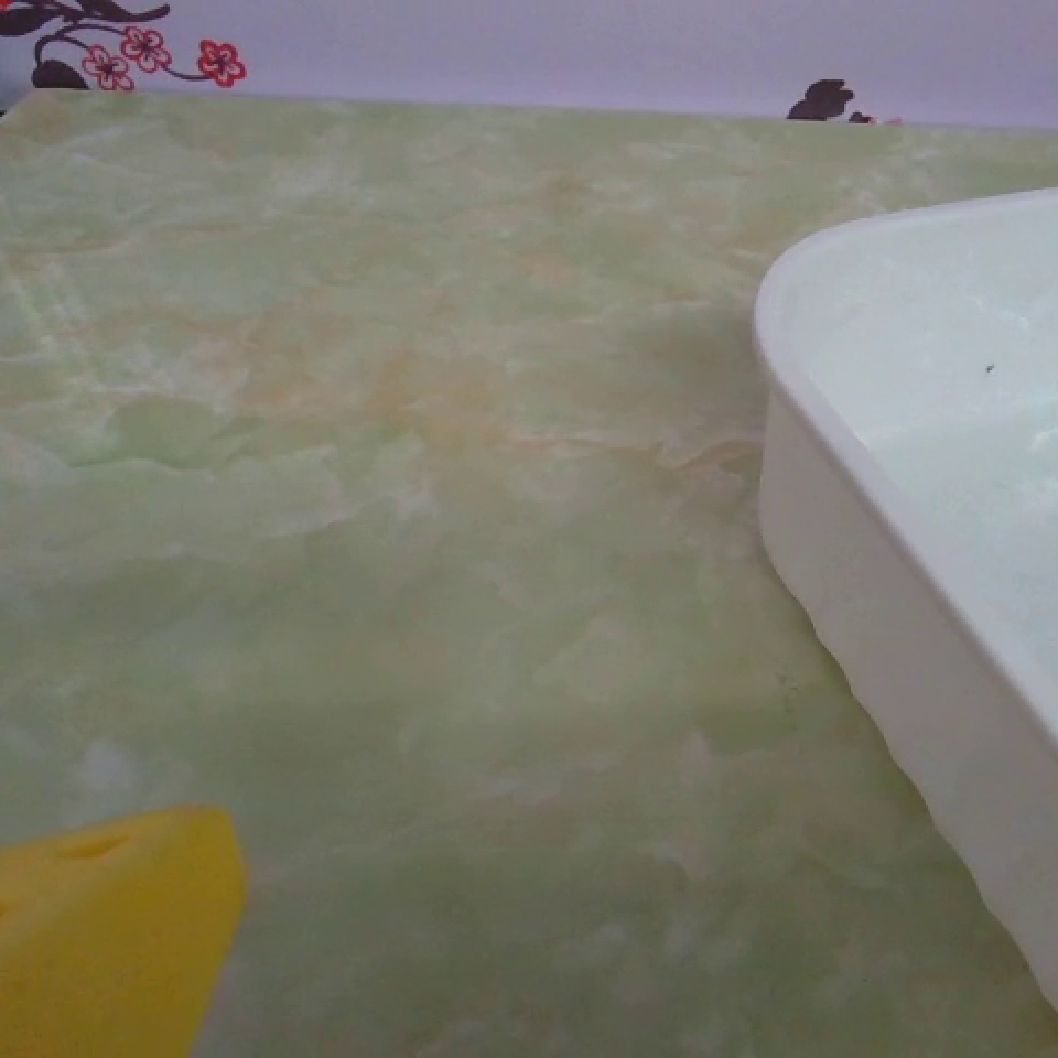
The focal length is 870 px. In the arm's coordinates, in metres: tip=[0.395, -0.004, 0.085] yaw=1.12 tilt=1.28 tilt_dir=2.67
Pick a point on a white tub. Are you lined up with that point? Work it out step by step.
White tub: pixel (924, 684)
Going straight down, the gripper lands at: (637, 993)
Offset right in the image ~ 0.046 m
Offset up in the image ~ 0.039 m
Image right, in the arm's axes = (cos(yaw), sin(yaw)) = (cos(1.12), sin(1.12)) = (0.436, 0.900)
Image up, in the arm's axes = (-sin(yaw), cos(yaw)) = (-0.900, 0.436)
Move = offset right * image right + offset up * image up = 0.046 * (0.436, 0.900) + 0.039 * (-0.900, 0.436) = (-0.015, 0.058) m
Goal = tip + move = (0.395, -0.004) + (-0.015, 0.058) = (0.380, 0.054) m
Distance to move = sqrt((-0.015)**2 + 0.058**2) = 0.060 m
Lined up (within 0.02 m)? 0.060 >= 0.02, so no
